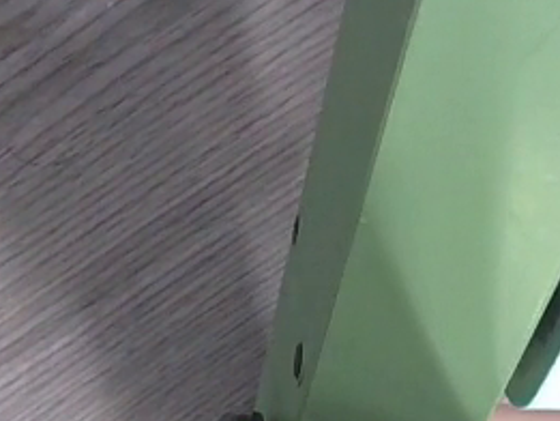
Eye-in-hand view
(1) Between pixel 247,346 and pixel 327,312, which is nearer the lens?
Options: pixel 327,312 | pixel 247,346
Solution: pixel 327,312
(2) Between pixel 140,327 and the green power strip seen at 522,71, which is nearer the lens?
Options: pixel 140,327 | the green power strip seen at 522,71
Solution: the green power strip seen at 522,71
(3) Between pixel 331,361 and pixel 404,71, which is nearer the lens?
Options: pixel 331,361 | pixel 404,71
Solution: pixel 404,71
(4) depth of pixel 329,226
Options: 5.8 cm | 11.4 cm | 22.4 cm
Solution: 11.4 cm
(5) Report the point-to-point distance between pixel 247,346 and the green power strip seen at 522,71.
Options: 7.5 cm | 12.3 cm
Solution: 12.3 cm
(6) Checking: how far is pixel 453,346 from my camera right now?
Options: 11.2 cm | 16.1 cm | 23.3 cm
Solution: 11.2 cm
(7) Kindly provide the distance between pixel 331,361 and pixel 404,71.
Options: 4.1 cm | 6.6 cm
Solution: 4.1 cm
